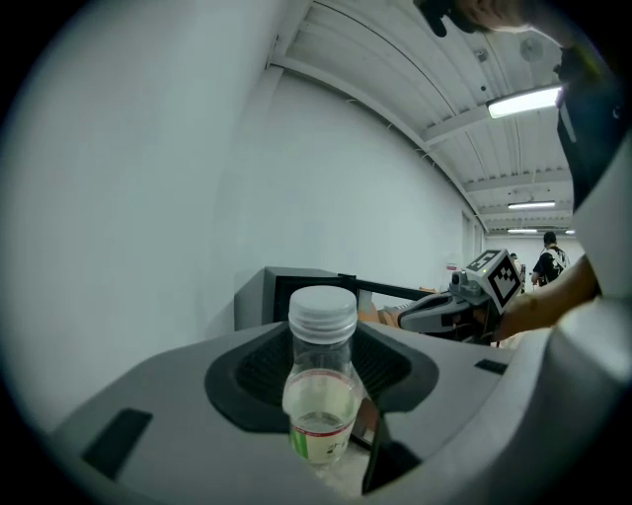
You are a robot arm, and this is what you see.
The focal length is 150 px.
Estimate the camera's range to the spot at (383, 173). Round it.
1.4 m

What is the depth value of the spot at (415, 166)? Round it.
1.7 m

By what amount is the spot at (419, 218) deeper than the spot at (256, 179)? Round it.
0.9 m

Estimate depth: the spot at (206, 228). Round it.
0.7 m

Could you estimate how far the spot at (390, 274) is from the camera? Round it.
1.5 m

Tell me the distance between the spot at (383, 173) and the spot at (256, 179). Round it.
1.3 m

Check whether the distance from the camera to the spot at (317, 346) exceeds 0.1 m. True or false?
false

